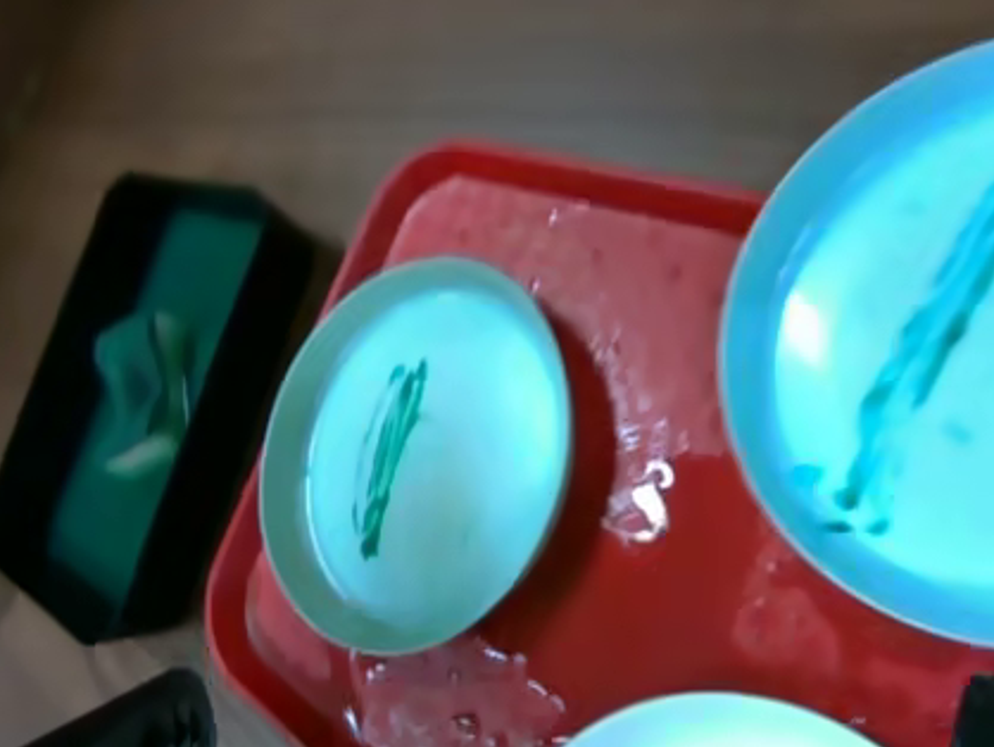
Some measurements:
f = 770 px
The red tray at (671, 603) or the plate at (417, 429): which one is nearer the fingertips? Closer one's the red tray.
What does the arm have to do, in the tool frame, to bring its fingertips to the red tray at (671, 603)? It's 33 mm to the right, 111 mm down and 166 mm forward in the gripper's frame.
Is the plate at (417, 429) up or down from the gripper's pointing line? In the end effector's frame, pointing straight at the plate at (417, 429) requires the gripper to move down.
